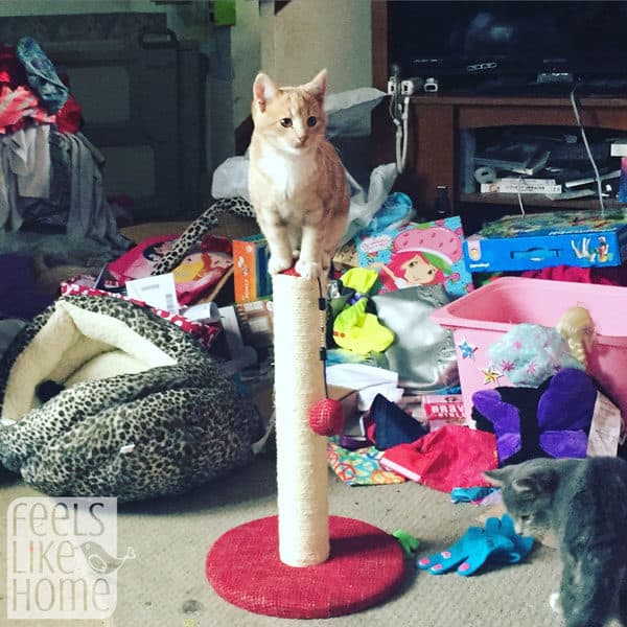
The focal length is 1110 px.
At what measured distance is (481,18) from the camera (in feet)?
9.95

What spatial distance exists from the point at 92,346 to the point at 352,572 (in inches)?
36.3

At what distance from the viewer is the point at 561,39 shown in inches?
117

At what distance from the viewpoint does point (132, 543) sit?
2039 millimetres

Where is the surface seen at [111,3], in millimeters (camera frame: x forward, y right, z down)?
(4027, -731, -1121)

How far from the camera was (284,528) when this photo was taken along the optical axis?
1.91m

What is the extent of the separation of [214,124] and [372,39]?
121 cm

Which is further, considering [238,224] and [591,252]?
[238,224]

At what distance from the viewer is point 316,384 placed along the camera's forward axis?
188 cm

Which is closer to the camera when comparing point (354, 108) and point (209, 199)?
point (354, 108)

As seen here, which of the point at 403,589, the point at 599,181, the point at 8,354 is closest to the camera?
the point at 403,589

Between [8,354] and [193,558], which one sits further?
[8,354]

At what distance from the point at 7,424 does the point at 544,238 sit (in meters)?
1.28

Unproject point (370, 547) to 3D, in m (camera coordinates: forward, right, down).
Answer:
(1.96, 0.10, 0.41)

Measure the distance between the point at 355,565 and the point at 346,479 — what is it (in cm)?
38

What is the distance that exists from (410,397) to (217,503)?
1.85 ft

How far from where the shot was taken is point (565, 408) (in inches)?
84.5

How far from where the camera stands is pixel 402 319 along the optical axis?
2666mm

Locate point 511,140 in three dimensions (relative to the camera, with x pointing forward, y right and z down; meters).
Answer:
(3.06, 0.54, -0.47)

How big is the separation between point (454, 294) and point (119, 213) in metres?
1.40

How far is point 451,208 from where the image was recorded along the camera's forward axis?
303 centimetres

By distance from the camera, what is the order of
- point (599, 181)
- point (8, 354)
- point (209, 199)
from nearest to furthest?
1. point (8, 354)
2. point (599, 181)
3. point (209, 199)

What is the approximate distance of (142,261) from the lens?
2.99 m
